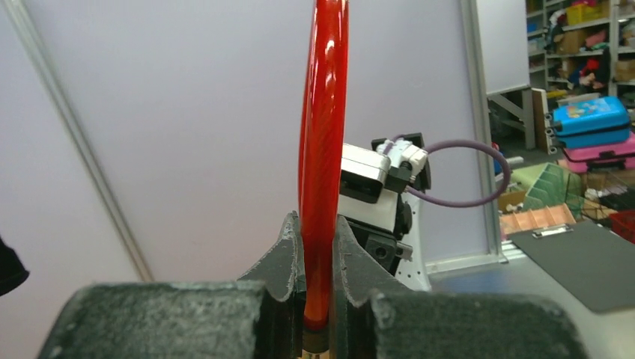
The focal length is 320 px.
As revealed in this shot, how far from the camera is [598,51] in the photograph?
4315 millimetres

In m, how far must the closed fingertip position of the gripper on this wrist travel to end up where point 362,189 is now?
0.099

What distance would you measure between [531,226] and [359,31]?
1512 millimetres

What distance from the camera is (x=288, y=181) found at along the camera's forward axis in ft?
2.841

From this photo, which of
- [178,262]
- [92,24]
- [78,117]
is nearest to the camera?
[92,24]

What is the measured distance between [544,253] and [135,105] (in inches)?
43.93

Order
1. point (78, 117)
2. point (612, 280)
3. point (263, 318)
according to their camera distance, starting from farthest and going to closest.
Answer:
point (78, 117) > point (612, 280) > point (263, 318)

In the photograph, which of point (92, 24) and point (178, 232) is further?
point (178, 232)

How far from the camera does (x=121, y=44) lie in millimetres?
788

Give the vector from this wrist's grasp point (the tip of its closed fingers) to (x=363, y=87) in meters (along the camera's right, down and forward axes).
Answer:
(0.097, -0.244, 0.624)

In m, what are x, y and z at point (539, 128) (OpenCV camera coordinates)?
(2.416, -0.609, 3.587)

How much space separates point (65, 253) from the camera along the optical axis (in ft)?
2.974

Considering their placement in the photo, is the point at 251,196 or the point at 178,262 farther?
the point at 178,262

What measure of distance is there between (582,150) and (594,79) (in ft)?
10.002

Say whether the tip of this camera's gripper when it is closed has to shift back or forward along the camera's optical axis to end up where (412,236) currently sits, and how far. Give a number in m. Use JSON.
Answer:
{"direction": "forward", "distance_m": 0.431}

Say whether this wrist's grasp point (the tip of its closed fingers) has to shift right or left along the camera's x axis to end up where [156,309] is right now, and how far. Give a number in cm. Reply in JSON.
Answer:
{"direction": "left", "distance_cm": 1.6}

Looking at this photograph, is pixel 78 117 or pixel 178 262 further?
pixel 178 262

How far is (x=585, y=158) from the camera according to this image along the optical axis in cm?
231.3

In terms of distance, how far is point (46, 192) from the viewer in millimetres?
861

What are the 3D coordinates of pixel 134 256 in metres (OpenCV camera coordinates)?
(-0.567, 0.223, 0.964)

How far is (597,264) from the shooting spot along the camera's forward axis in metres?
0.737

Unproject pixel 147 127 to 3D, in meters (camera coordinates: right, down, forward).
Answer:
(-0.464, -0.146, 0.850)

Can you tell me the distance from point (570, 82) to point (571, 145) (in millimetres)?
3441

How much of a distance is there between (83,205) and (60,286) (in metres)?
0.263

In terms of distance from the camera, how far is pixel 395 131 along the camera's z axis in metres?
0.799

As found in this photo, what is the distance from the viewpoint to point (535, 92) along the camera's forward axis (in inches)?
138.98

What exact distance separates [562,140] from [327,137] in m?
2.872
